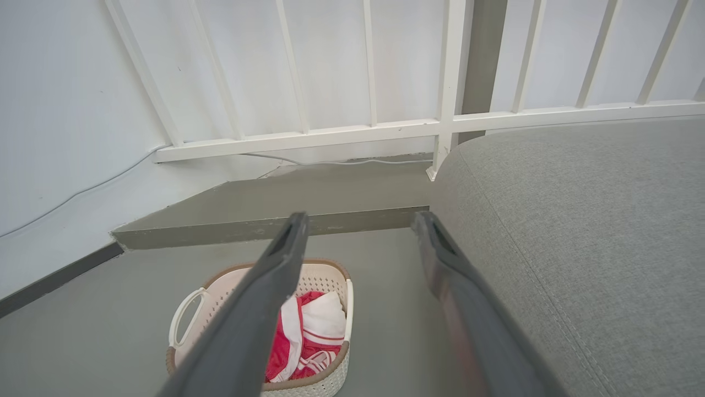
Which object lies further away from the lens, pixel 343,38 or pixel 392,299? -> pixel 343,38
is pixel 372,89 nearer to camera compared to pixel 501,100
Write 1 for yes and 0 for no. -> 1
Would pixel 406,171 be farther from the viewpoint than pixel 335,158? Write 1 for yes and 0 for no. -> 0
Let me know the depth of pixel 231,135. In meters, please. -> 0.889m
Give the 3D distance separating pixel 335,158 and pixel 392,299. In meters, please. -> 0.599m
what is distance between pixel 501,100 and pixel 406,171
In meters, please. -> 0.396m
